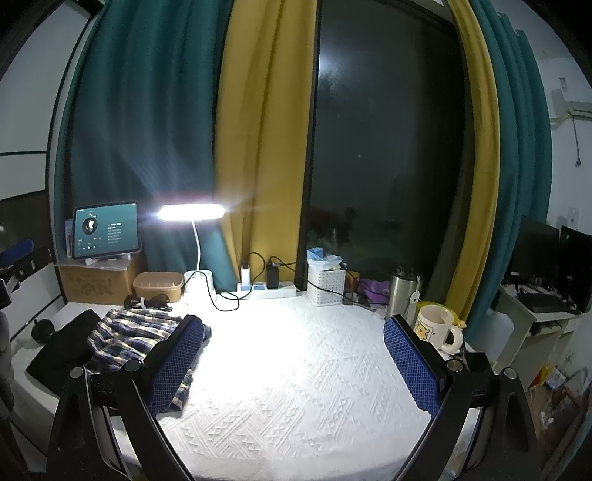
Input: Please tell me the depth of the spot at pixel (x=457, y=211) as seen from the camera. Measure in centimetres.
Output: Close to 68.7 centimetres.
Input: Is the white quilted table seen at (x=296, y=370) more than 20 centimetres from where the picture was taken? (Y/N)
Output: Y
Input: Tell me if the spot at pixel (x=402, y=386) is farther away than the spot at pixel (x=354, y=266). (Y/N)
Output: N
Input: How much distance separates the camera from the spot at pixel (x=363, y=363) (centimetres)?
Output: That's 43.6 centimetres.
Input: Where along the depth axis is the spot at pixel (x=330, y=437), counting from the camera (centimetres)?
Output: It's roughly 27.0 centimetres from the lens.
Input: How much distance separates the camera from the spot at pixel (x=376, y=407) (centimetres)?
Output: Roughly 32.1 centimetres from the viewpoint.
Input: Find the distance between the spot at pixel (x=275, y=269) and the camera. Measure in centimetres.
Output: That's 70.4 centimetres.
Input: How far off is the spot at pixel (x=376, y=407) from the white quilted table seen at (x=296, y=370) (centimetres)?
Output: Around 17.7 centimetres.
